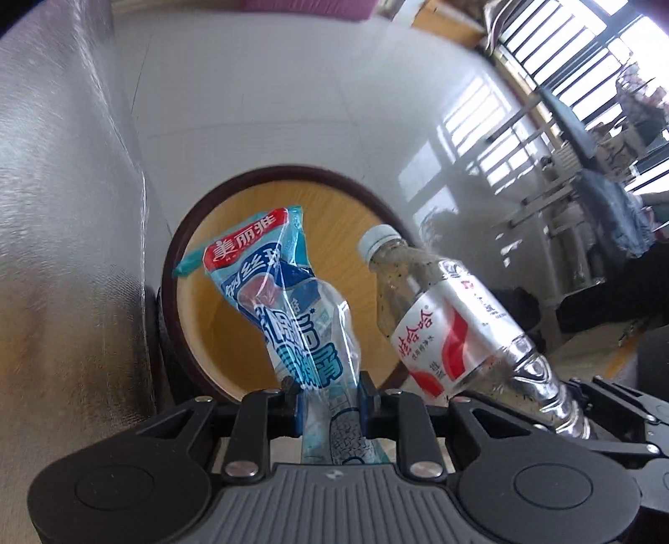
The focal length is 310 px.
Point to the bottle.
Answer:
(443, 322)

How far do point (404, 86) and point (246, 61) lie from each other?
2.336ft

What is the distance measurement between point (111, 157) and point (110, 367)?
0.687 ft

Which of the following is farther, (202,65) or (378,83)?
(378,83)

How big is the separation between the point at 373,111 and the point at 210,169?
26.44 inches

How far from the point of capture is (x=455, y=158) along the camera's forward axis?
3.685 ft

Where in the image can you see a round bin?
[230, 334]

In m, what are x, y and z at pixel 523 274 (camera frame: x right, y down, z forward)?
(0.780, -0.124, 1.109)

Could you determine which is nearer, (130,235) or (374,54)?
(130,235)

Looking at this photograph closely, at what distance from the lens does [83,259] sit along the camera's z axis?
188 mm

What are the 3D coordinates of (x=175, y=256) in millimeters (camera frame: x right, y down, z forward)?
(-122, -37, 217)

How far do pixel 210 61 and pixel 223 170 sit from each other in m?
0.586

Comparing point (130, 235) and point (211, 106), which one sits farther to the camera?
point (211, 106)

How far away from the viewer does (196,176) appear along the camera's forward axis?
2.473ft

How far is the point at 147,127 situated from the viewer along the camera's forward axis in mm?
733

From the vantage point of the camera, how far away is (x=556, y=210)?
1.302 metres

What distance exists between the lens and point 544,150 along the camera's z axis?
1.404m

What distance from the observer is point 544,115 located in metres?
1.465

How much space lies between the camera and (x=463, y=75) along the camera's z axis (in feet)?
4.637
